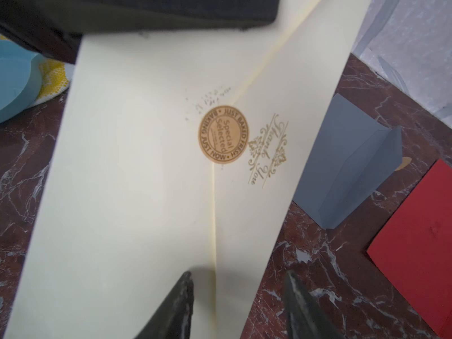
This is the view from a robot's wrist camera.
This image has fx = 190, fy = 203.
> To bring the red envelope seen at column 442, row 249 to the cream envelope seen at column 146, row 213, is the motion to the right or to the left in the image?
left
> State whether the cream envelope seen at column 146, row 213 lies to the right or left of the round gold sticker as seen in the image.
left
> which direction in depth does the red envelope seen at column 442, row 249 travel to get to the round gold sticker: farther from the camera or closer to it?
closer
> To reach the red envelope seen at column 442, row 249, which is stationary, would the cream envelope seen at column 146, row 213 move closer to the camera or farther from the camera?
farther
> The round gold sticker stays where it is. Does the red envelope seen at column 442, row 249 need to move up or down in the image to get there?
up
